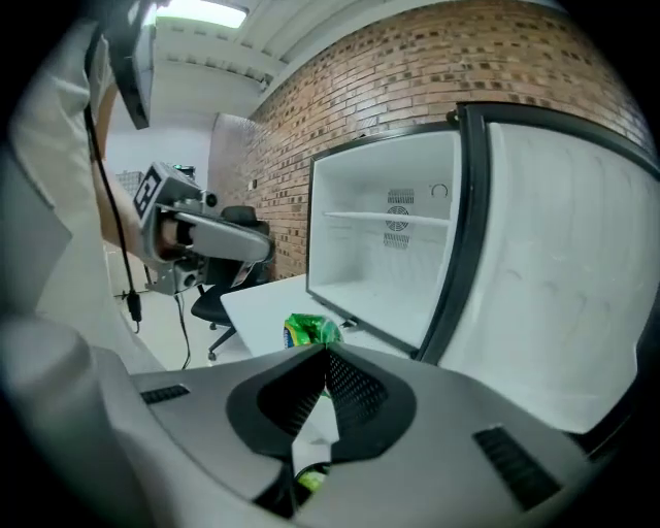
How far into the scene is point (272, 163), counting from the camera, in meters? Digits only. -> 1.217
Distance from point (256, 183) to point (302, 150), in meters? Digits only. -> 0.854
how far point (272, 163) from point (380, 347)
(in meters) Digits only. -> 1.548
